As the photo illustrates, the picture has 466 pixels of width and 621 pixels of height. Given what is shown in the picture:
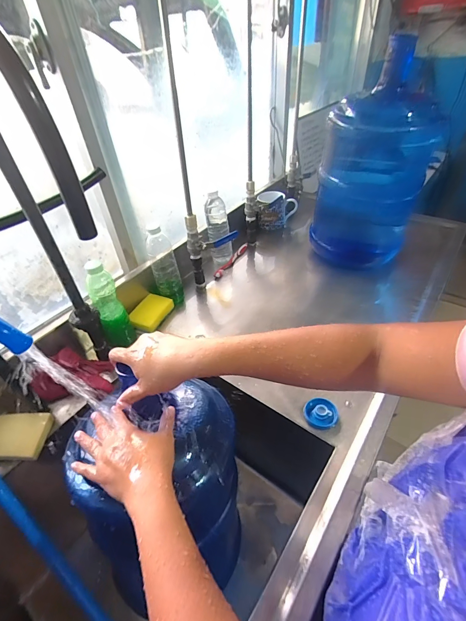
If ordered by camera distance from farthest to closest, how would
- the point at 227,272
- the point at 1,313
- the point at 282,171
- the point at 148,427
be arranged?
the point at 282,171, the point at 227,272, the point at 1,313, the point at 148,427

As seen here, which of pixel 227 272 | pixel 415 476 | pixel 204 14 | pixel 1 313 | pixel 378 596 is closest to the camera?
pixel 378 596

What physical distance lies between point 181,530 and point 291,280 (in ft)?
2.259

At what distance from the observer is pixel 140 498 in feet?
1.121

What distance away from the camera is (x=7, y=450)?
0.520 m

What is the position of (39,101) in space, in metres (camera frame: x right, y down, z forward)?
(-0.156, -0.169, 0.253)

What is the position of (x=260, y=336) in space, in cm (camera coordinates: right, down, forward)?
(3.4, 3.1, 38.6)

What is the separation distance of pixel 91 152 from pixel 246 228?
18.08 inches

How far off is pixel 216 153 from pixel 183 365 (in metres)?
0.777

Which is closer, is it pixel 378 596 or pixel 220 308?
pixel 378 596

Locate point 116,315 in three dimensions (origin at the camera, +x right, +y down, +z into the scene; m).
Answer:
(-0.242, 0.011, 0.651)

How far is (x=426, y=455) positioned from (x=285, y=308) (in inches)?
21.01

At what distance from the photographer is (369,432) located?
531mm

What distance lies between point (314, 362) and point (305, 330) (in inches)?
1.64

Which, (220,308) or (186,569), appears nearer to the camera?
(186,569)

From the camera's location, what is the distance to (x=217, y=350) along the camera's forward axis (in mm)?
368

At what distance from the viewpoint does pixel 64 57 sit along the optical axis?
551 millimetres

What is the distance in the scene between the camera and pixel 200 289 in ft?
2.820

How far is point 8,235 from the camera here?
61.0cm

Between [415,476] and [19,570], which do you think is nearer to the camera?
[415,476]

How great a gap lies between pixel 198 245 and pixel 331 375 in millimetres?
486

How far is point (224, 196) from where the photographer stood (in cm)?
103.4

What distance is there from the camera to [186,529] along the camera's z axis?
0.326 meters
